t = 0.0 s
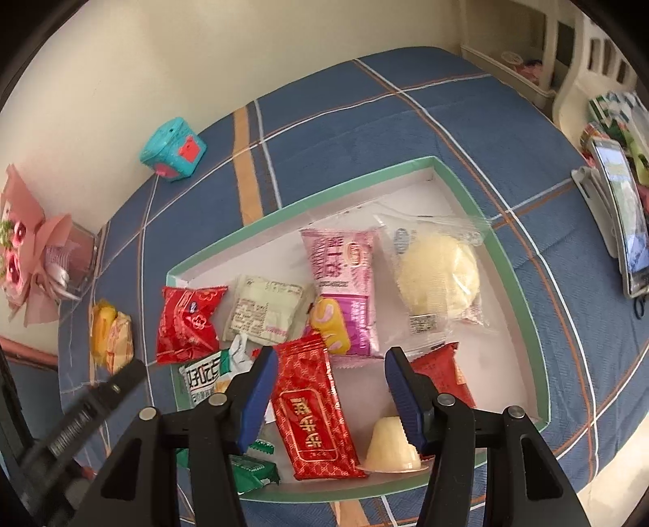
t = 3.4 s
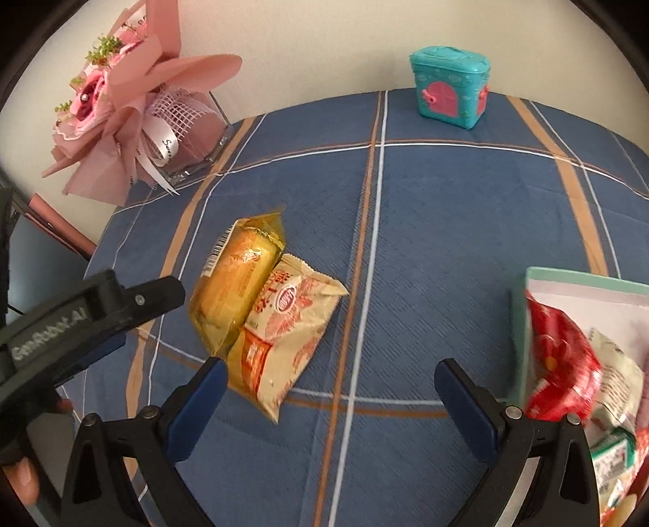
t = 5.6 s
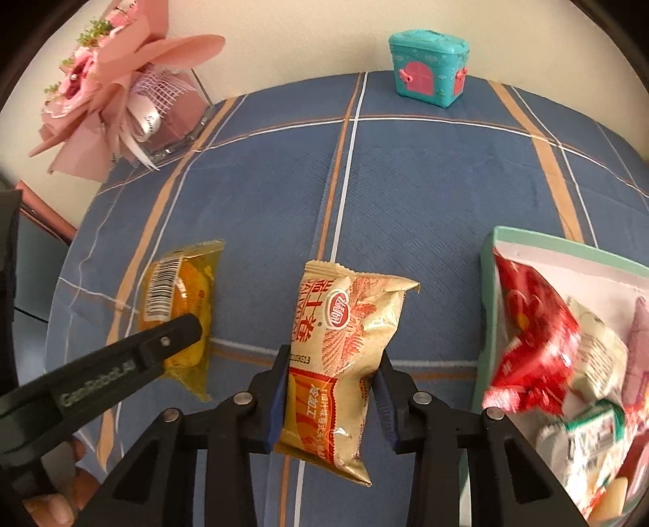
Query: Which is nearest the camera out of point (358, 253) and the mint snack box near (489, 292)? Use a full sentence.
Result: Comparing how far point (358, 253) and the mint snack box near (489, 292) are from the camera, the nearer is the mint snack box near (489, 292).
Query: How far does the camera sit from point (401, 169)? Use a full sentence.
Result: As far as I can tell, point (401, 169) is 179 mm from the camera.
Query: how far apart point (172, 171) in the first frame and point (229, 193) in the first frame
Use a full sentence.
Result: The segment joining point (172, 171) in the first frame and point (229, 193) in the first frame has a length of 143 mm.
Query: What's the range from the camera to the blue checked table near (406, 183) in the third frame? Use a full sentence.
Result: The blue checked table near (406, 183) in the third frame is at a depth of 173 mm.
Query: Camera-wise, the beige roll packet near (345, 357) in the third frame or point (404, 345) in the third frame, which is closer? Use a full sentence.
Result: From the camera's viewpoint, the closer of the beige roll packet near (345, 357) in the third frame and point (404, 345) in the third frame is the beige roll packet near (345, 357) in the third frame.
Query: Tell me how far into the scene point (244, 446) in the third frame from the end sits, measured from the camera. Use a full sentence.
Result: From where the picture was taken, point (244, 446) in the third frame from the end is about 61 mm away.
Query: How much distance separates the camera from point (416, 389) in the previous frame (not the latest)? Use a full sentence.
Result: Point (416, 389) in the previous frame (not the latest) is at a depth of 133 mm.
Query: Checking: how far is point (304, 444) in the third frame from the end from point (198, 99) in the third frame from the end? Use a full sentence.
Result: Taking depth into account, point (304, 444) in the third frame from the end and point (198, 99) in the third frame from the end are 517 mm apart.
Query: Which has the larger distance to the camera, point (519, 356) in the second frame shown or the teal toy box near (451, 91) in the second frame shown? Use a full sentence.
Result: Between point (519, 356) in the second frame shown and the teal toy box near (451, 91) in the second frame shown, the one lying at greater depth is the teal toy box near (451, 91) in the second frame shown.
